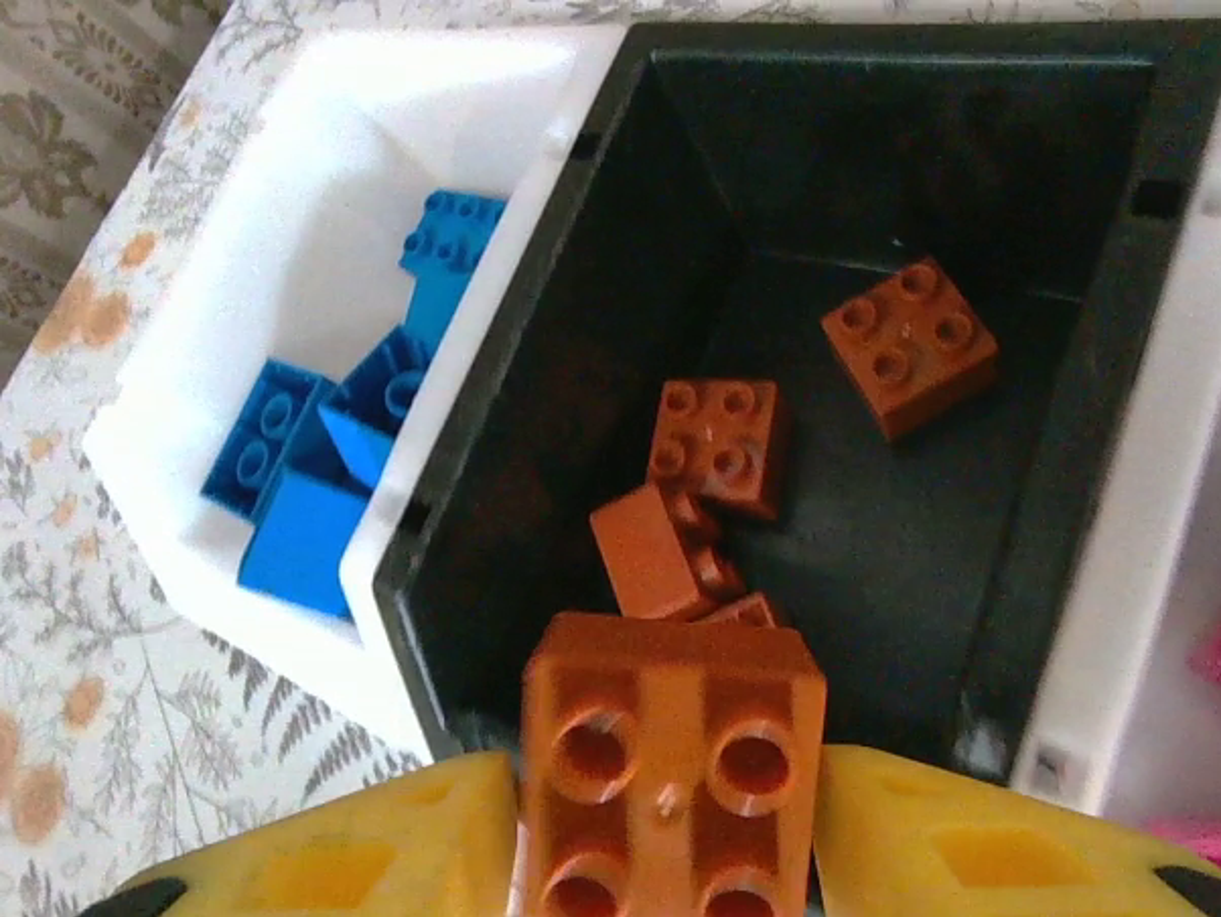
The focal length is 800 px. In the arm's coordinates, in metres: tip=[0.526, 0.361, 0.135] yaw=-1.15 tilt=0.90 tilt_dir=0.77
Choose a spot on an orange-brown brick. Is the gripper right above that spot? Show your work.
Orange-brown brick: at (674, 771)
Where the gripper would land: (665, 788)
Gap right in the image: about 0.006 m
Gap up in the image: about 0.001 m
Image right, in the arm's axes = (cos(yaw), sin(yaw)) = (cos(-1.15), sin(-1.15)) = (0.408, -0.913)
Image up, in the arm's axes = (-sin(yaw), cos(yaw)) = (0.913, 0.408)
Move = gap right * image right + gap up * image up = 0.006 * (0.408, -0.913) + 0.001 * (0.913, 0.408) = (0.003, -0.005) m
New position = tip + move = (0.526, 0.361) + (0.003, -0.005) = (0.529, 0.356) m
Length of the move = sqrt(0.003^2 + (-0.005)^2) = 0.006 m
Lined up (within 0.02 m)? 0.006 < 0.02, so yes
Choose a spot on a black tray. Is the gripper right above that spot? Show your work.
Black tray: at (913, 122)
Where the gripper would land: (665, 788)
Gap right in the image: about 0.041 m
Gap up in the image: about 0.128 m
Image right, in the arm's axes = (cos(yaw), sin(yaw)) = (cos(-1.15), sin(-1.15)) = (0.408, -0.913)
Image up, in the arm's axes = (-sin(yaw), cos(yaw)) = (0.913, 0.408)
Move = gap right * image right + gap up * image up = 0.041 * (0.408, -0.913) + 0.128 * (0.913, 0.408) = (0.134, 0.015) m
New position = tip + move = (0.526, 0.361) + (0.134, 0.015) = (0.660, 0.376) m
Length of the move = sqrt(0.134^2 + 0.015^2) = 0.135 m
Lined up (within 0.02 m)? 0.135 >= 0.02, so no
